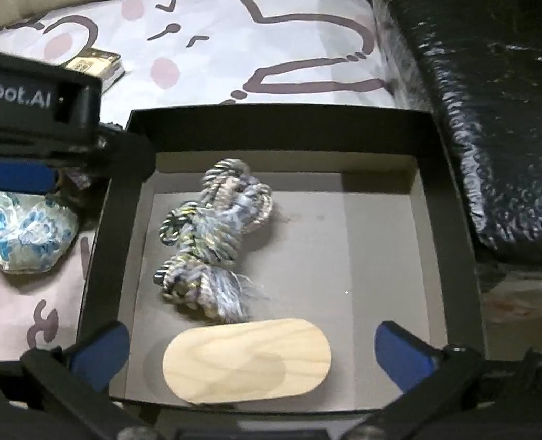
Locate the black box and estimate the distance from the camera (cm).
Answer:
[460,263], 19.5 cm

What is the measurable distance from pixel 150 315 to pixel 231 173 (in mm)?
107

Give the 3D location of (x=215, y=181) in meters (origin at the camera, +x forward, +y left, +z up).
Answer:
(0.236, 0.035, 0.024)

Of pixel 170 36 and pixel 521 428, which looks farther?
pixel 170 36

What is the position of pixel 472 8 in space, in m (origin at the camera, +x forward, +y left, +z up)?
(0.265, -0.180, 0.185)

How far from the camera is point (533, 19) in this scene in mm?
252

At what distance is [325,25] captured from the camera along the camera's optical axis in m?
0.367

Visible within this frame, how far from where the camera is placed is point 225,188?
0.233 meters

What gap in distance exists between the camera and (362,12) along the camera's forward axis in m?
0.377

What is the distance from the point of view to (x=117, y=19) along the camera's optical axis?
0.386m

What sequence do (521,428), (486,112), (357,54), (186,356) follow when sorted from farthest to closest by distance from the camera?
(357,54), (486,112), (186,356), (521,428)

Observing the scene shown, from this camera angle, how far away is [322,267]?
25.0cm

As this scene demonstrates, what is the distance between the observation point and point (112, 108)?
320mm

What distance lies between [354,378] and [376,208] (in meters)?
0.119

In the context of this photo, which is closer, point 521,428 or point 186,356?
point 521,428

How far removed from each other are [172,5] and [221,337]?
0.383 meters

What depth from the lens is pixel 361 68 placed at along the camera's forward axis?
339 mm

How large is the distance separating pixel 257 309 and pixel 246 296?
1.1cm
